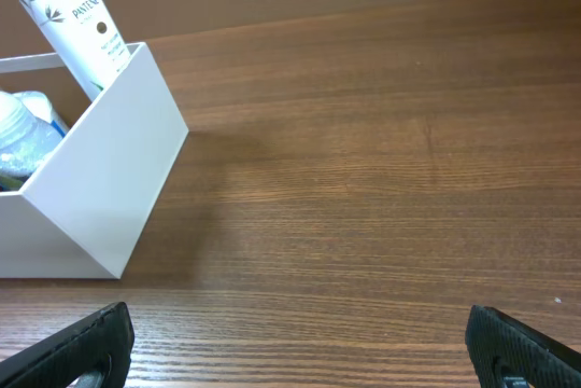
### What distance is the small white tube at pixel column 76, row 25 from the camera at?
(A) 70 mm (B) 491 mm (C) 256 mm (D) 134 mm
C

### To point the jaws dead-on at the small white tube at pixel column 76, row 25, how much should they move horizontally and vertically in the gripper's frame?
(A) right: 173 mm; up: 78 mm (B) left: 173 mm; down: 78 mm (C) right: 173 mm; down: 78 mm (D) left: 173 mm; up: 78 mm
D

